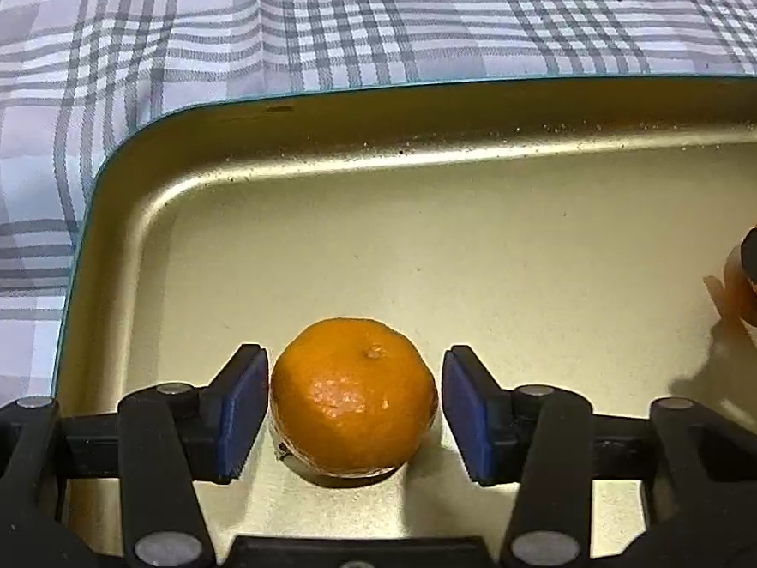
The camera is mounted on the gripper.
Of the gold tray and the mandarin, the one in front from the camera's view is the mandarin.
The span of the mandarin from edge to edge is 4.3 cm.
